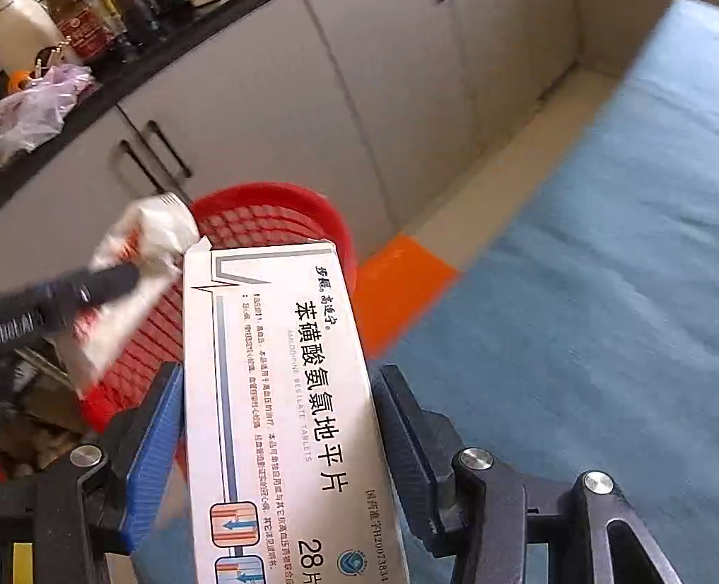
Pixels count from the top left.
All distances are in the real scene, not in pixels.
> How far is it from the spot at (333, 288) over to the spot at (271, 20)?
approx. 69.9 centimeters
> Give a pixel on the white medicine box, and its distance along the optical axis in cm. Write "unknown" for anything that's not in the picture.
(285, 423), 9.8 centimeters
